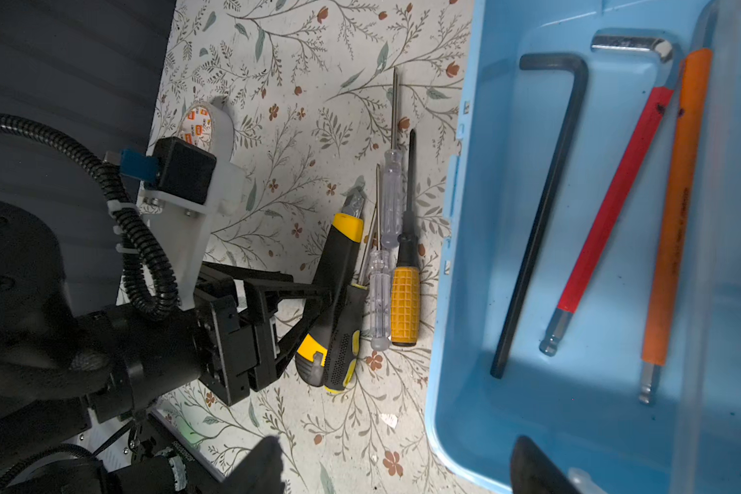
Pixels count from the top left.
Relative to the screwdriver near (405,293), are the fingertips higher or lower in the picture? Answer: lower
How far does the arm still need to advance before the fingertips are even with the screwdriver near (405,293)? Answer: 15 centimetres
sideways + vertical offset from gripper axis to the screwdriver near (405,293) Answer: right: 1 centimetre, down: 4 centimetres
